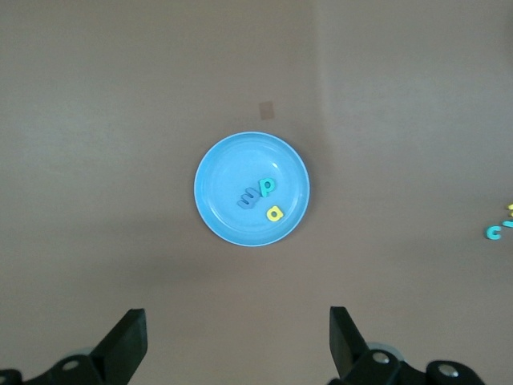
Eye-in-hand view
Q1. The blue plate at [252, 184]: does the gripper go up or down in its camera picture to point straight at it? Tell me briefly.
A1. Up in the wrist-cam view.

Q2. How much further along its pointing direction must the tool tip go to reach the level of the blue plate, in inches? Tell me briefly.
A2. 15.4 inches ahead.

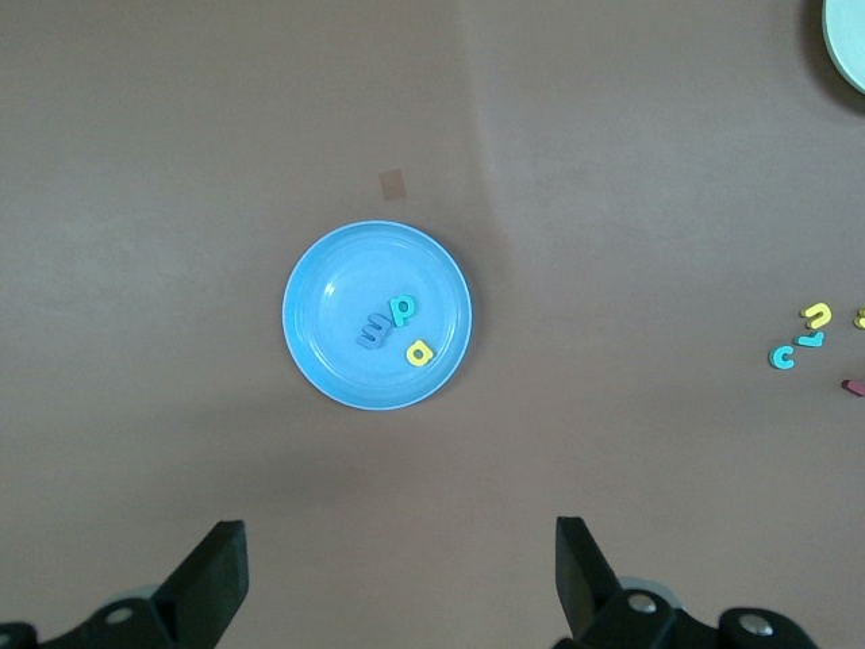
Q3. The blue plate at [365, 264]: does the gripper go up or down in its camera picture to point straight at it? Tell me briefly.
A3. Up in the wrist-cam view.

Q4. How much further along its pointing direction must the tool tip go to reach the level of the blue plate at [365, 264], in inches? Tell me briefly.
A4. 15.9 inches ahead.

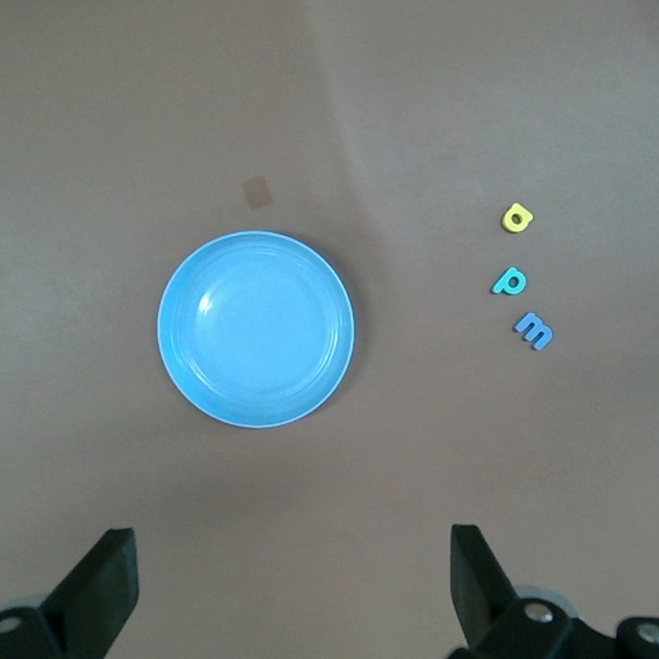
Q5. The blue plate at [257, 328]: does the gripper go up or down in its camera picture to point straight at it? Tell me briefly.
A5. Up in the wrist-cam view.

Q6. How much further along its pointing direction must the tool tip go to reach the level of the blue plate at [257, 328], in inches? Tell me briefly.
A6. 15.4 inches ahead.

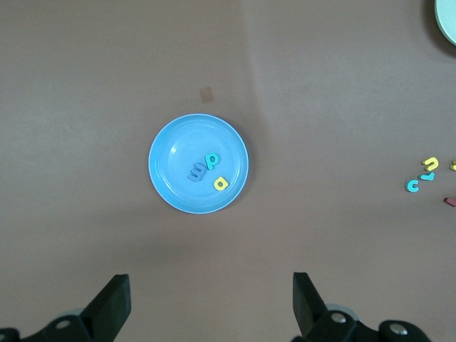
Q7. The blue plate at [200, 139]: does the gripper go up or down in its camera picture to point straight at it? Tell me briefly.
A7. Up in the wrist-cam view.

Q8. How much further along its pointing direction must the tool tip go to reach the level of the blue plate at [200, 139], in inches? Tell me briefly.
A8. 15.8 inches ahead.

